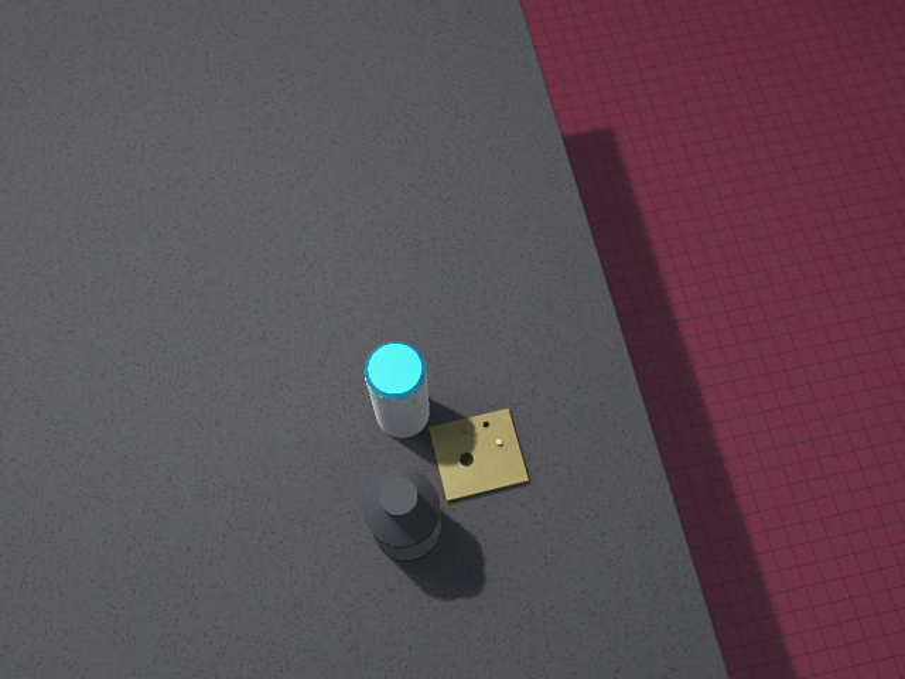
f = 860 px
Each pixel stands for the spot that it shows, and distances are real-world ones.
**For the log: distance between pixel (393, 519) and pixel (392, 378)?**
Around 119 millimeters.

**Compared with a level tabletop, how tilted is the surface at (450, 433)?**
Around 0 deg.

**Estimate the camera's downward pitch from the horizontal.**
Around 69 deg.

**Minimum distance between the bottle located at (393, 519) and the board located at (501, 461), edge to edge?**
Around 12 millimeters.

